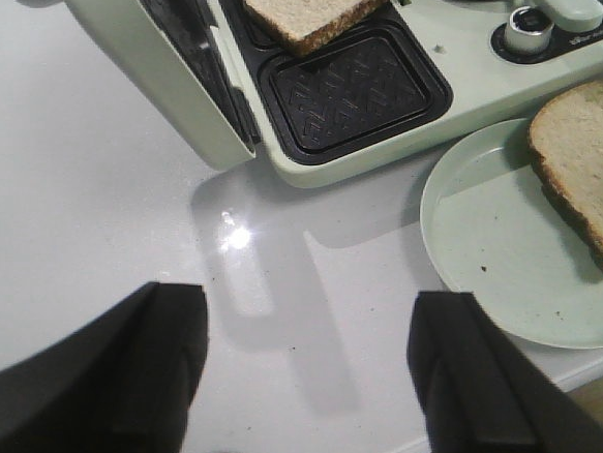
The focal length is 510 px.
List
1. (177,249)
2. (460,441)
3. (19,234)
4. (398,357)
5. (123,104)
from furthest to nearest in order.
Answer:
(123,104), (19,234), (177,249), (398,357), (460,441)

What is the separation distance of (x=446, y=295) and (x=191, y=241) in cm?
33.5

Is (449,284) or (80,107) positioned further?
(80,107)

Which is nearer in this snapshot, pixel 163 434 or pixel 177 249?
pixel 163 434

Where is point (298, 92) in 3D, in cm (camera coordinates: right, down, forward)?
(-0.3, -11.0, 41.3)

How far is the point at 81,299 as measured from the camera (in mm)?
413

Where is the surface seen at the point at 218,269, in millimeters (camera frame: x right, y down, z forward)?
(-66, 34, 406)

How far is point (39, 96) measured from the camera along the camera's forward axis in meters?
0.536

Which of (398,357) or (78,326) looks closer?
(398,357)

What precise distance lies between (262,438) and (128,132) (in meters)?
0.307

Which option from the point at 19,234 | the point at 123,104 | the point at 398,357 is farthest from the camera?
the point at 123,104

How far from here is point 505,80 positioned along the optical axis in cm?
37.9

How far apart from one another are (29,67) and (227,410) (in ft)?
1.445

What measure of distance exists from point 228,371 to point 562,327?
0.231 meters

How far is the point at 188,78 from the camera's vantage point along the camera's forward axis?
0.847ft

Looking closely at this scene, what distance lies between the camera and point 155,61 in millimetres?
245

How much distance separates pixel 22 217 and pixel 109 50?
287 millimetres

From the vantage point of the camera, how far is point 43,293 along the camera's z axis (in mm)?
421

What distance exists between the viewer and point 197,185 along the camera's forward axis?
1.471ft

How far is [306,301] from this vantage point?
383mm

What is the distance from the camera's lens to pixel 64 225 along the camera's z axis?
1.477 feet

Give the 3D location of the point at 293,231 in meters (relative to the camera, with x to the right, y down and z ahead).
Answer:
(-0.007, 0.004, 0.412)
